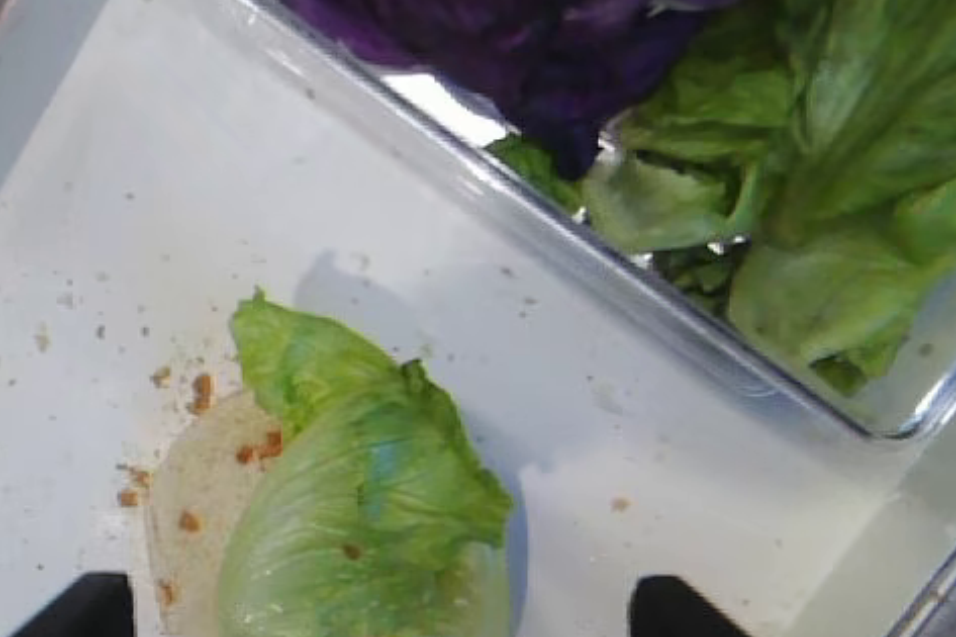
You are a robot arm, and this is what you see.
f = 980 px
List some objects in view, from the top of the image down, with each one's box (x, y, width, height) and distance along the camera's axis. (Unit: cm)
- green lettuce leaf: [487, 133, 95, 81]; 23.8 cm
- green lettuce leaf: [653, 245, 95, 70]; 23.1 cm

